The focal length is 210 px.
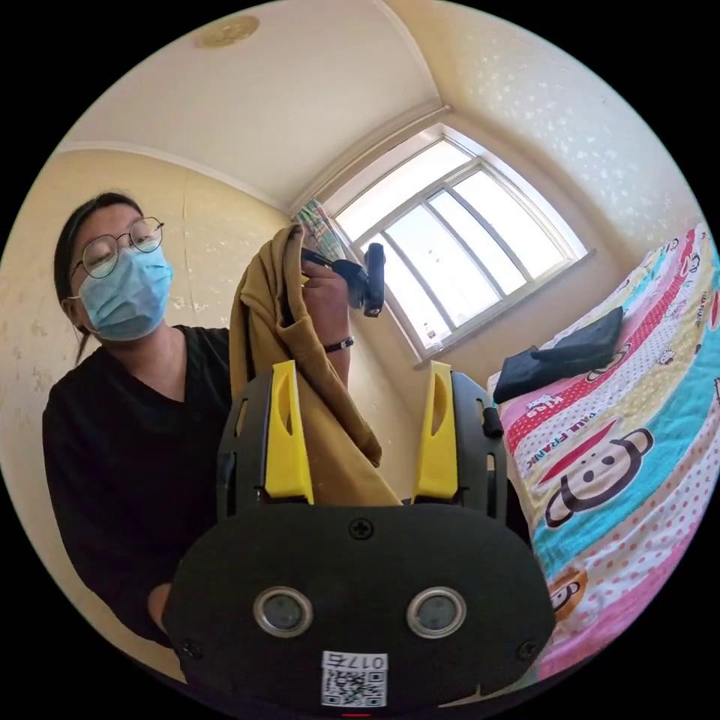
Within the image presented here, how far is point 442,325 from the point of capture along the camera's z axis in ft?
6.008

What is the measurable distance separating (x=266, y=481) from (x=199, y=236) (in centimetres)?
169.0

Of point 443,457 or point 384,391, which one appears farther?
point 384,391

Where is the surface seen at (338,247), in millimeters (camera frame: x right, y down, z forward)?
(-213, -1212, 1907)

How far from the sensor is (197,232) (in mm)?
1003

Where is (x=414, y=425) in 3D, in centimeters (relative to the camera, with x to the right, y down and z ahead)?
(50.1, 52.8, 184.9)

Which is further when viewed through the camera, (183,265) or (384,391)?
(384,391)

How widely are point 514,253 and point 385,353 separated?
158.6 centimetres

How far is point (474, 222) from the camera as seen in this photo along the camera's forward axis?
1.580 metres

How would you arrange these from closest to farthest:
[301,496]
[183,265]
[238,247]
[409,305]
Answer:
[301,496], [183,265], [238,247], [409,305]

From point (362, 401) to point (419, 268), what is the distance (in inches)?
55.48

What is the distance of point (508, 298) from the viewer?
4.929ft

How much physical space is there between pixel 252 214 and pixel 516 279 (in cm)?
265.4

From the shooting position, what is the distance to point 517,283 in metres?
1.502

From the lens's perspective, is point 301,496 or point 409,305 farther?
point 409,305

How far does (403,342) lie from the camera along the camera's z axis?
6.136 feet

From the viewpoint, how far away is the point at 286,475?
0.206 ft

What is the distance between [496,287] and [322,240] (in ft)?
5.874

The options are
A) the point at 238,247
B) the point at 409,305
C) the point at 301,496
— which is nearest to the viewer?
the point at 301,496

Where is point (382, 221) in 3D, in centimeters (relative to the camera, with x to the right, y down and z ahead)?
(24.7, -162.0, 199.9)

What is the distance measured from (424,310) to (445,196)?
1.301 meters

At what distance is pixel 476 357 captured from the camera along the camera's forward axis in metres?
1.597

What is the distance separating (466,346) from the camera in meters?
1.650
